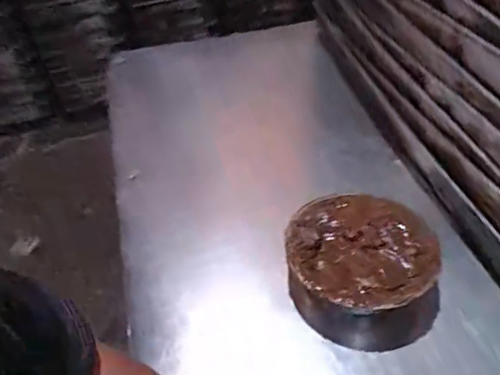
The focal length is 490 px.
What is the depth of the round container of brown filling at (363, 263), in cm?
61.5
